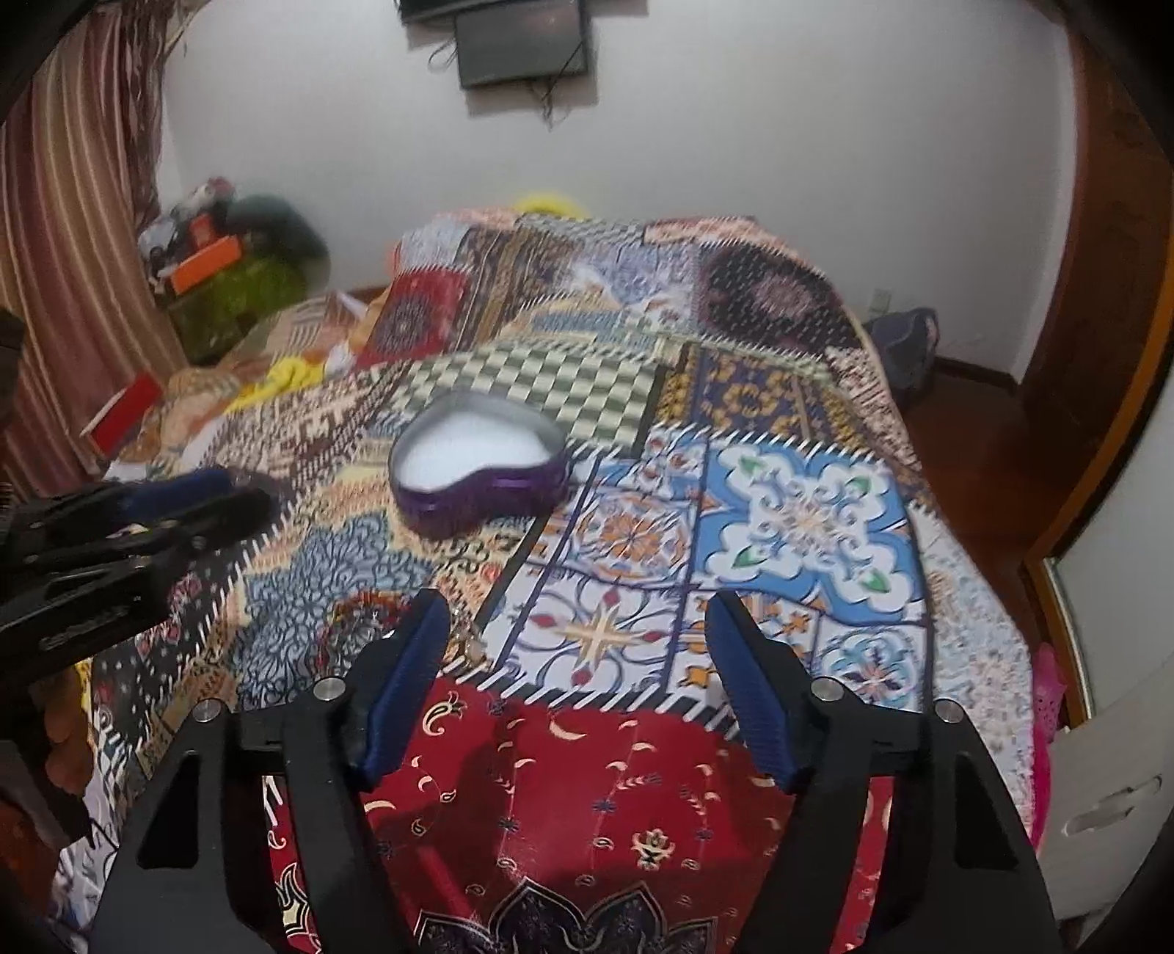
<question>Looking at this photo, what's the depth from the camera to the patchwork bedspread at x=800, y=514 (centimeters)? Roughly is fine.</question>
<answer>Estimated at 24 cm.</answer>
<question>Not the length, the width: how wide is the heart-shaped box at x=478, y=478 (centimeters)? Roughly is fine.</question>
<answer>Probably around 10 cm.</answer>
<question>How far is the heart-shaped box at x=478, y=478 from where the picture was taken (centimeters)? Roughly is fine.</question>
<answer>Close to 23 cm.</answer>
